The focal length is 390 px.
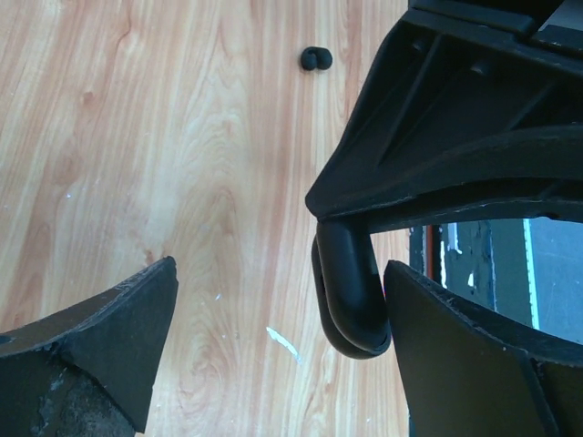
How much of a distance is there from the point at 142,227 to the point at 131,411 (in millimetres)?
150

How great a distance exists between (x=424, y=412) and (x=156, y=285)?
8.8 cm

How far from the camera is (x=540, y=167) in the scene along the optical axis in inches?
3.91

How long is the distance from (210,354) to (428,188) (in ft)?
0.571

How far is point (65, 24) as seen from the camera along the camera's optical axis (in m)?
0.245

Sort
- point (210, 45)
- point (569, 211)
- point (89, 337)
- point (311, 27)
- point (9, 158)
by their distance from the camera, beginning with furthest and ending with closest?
point (311, 27)
point (210, 45)
point (9, 158)
point (569, 211)
point (89, 337)

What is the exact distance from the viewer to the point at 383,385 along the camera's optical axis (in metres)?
0.294

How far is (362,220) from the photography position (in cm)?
15.9

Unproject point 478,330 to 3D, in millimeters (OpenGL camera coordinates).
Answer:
(40, -24, -84)

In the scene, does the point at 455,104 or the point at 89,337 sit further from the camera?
the point at 455,104

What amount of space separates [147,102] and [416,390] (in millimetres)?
232

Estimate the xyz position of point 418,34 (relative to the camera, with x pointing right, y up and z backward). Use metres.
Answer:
(0.042, 0.061, -0.132)

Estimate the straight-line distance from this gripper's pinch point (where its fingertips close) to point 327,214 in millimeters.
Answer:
29

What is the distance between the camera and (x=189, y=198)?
10.10 inches

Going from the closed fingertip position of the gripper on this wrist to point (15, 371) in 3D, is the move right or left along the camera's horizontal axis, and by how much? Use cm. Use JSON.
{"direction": "left", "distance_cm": 3.8}

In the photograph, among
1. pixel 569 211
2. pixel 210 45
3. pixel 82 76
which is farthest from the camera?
pixel 210 45

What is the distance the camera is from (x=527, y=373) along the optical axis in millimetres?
65

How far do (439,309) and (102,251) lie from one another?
19.3cm

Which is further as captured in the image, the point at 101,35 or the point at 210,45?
the point at 210,45

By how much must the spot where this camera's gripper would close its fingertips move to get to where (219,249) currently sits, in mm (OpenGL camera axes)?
(-43, -2, -109)

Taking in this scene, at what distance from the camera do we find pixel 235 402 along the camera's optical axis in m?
0.241

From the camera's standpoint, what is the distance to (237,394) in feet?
0.796

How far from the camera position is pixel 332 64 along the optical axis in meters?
0.343

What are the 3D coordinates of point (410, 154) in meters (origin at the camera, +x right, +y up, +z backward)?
(0.039, 0.021, -0.132)

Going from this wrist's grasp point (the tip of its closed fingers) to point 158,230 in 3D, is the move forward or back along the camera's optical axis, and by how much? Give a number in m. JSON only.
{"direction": "forward", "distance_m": 0.093}

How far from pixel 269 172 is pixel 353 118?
14.4 cm

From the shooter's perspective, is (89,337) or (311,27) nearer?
(89,337)
